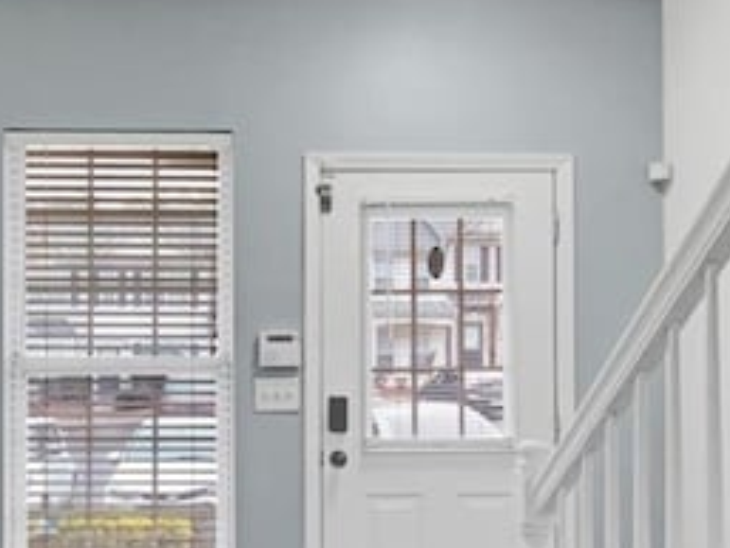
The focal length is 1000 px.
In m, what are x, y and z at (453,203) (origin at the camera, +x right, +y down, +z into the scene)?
(0.31, -0.26, 3.90)

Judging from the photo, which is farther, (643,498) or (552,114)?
(552,114)

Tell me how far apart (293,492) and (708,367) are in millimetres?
2461

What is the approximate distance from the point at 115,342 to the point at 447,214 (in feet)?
4.42

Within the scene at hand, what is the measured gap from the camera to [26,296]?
365 centimetres

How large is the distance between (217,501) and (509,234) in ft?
4.91

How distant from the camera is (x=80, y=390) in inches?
144

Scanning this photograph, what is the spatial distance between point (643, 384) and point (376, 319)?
2.26m

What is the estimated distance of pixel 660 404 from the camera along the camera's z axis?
3.85 m

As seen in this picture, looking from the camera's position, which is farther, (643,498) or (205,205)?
(205,205)

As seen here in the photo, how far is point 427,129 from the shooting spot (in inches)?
153

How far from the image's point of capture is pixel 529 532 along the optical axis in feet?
6.82

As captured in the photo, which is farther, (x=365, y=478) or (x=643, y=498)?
(x=365, y=478)

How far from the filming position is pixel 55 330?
12.0 feet

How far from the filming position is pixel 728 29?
361cm

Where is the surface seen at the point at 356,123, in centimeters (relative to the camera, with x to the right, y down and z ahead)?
(-5, -56, 385)

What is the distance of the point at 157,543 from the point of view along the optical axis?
12.0ft

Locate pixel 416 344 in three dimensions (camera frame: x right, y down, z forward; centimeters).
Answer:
(18, 27, 384)

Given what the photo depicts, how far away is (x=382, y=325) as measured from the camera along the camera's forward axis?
3.83m

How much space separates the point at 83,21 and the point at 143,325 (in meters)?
1.16

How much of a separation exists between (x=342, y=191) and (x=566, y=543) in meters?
2.07
